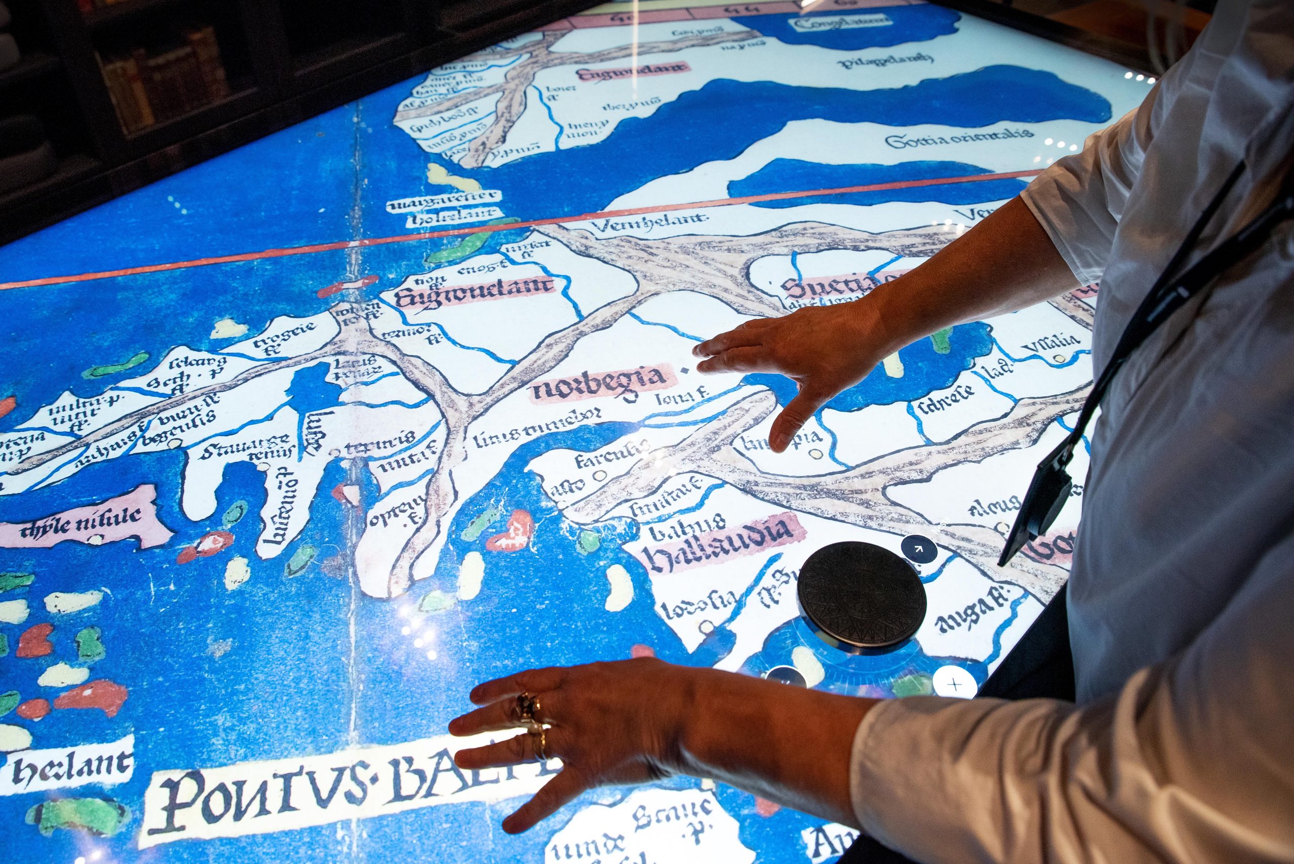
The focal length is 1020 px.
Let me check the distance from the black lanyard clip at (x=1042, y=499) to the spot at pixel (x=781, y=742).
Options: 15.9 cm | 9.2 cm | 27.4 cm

27.4 cm

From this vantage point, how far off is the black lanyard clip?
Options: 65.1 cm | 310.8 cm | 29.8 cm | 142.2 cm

65.1 cm

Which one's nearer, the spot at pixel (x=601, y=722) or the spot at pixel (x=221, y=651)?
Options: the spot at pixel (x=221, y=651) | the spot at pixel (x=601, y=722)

the spot at pixel (x=601, y=722)

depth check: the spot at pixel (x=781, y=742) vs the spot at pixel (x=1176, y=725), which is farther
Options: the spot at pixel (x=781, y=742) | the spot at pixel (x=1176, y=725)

the spot at pixel (x=781, y=742)

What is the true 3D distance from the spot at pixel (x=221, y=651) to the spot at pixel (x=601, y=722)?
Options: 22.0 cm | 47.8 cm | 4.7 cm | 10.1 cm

47.8 cm

